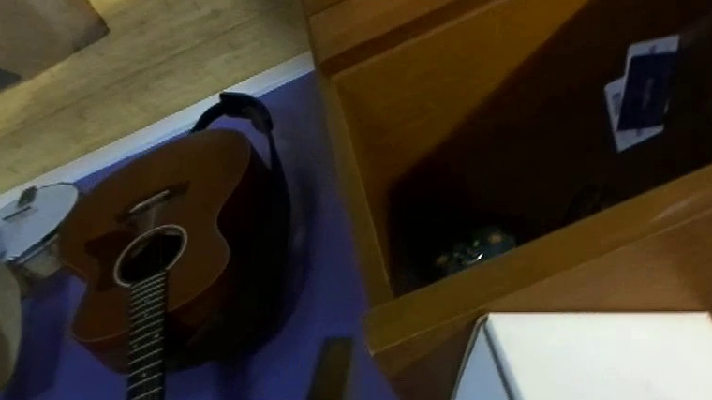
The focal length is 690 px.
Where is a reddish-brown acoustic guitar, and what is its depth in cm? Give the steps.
Location: (175, 233)
Edges: (81, 343), (286, 195)
Size in the image = √((286 − 81)² + (343 − 195)²) = 253 px
Actual size ≈ 40.4 cm
Depth = focal length × actual size / size in the image = 690 × 40.4 / 253 = 110.2 cm
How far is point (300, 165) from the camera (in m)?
1.402
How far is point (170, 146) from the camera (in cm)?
121.3
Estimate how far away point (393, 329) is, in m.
0.375
